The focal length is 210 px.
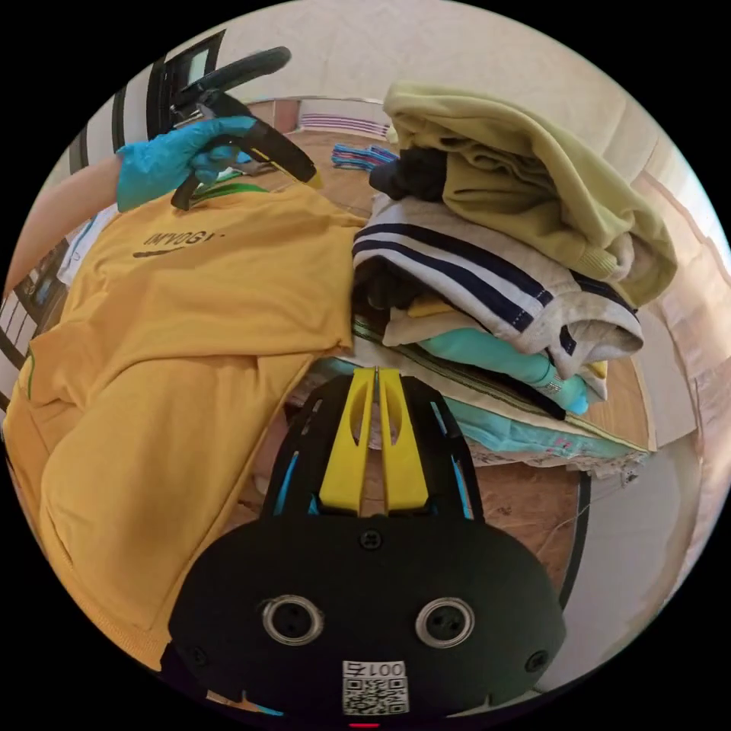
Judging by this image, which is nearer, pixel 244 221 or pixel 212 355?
pixel 212 355

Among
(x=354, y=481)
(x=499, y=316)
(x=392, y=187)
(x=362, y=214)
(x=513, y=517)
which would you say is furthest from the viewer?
(x=513, y=517)

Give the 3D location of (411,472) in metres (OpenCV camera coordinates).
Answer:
(0.015, 0.034, 0.066)

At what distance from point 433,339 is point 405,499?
138 mm

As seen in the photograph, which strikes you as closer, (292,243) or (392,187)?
(392,187)

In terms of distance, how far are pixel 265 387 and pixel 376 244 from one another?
140mm

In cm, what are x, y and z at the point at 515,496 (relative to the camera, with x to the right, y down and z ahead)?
(67.1, 56.5, 72.7)

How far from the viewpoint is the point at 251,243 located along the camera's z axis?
0.23 metres

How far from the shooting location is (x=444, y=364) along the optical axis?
242 mm

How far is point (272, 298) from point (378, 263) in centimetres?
11.8

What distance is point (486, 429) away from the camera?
252 mm

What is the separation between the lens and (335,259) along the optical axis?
0.24 metres

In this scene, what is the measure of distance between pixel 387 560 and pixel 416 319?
16.4 cm

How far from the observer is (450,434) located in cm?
7.8

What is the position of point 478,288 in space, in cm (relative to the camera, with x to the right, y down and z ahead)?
(6.7, -4.9, 11.3)

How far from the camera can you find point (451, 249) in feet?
0.39

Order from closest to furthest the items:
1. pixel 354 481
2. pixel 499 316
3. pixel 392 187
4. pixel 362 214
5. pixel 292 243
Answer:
pixel 354 481
pixel 499 316
pixel 392 187
pixel 292 243
pixel 362 214

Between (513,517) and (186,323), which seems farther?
(513,517)

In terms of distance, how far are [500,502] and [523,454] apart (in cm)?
60.2

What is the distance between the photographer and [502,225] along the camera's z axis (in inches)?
4.07

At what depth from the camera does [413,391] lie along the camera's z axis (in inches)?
3.92

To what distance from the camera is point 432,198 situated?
139mm

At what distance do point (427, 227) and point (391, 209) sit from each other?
5.8 centimetres
